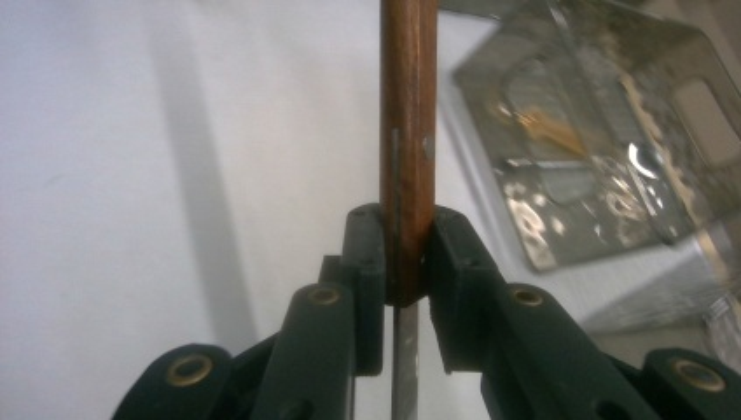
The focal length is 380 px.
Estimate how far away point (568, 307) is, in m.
0.240
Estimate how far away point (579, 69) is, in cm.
18.9
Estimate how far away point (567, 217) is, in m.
0.208
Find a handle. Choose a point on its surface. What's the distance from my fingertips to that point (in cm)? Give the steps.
Where the fingertips would meet: at (400, 232), depth ≈ 11.2 cm
Handle: at (408, 105), depth ≈ 8.6 cm
Forward = object depth − fingertip depth = 8.6 − 11.2 = -2.6 cm
Right of the fingertips ≈ 0.0 cm
Down from the fingertips ≈ -3.0 cm
Distance = √(forward² + right² + down²) = √((-2.6)² + 0.0² + (-3.0)²) = 4.0 cm
